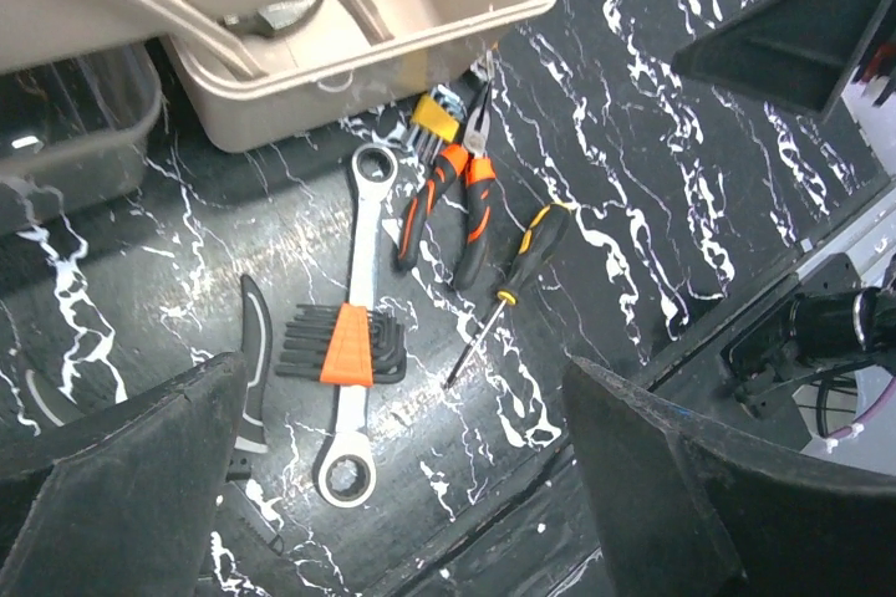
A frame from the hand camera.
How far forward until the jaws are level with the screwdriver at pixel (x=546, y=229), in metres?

0.202 m from the fingertips.

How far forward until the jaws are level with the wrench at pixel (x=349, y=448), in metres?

0.058 m from the fingertips.

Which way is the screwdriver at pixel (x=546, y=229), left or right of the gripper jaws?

Right!

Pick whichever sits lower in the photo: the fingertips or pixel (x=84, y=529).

Pixel (x=84, y=529) is lower in the photo.

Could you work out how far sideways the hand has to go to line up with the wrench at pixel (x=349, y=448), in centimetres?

Best guess: 3.5 cm to the left.

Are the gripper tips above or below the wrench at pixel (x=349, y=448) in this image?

The gripper tips appear above the wrench at pixel (x=349, y=448) in the image.

